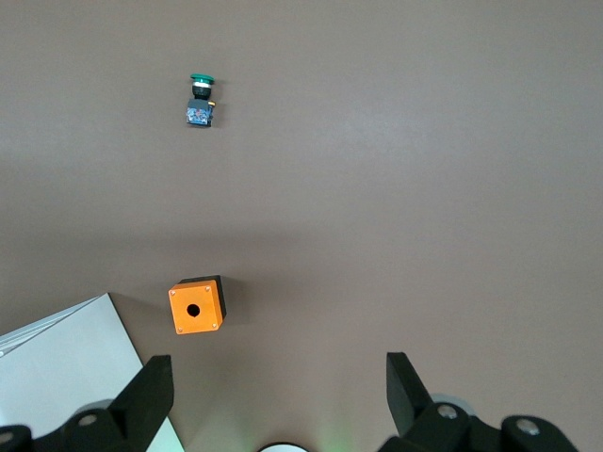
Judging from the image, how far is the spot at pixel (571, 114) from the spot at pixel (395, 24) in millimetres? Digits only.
323
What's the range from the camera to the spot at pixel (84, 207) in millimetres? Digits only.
645
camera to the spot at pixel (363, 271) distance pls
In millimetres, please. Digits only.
646
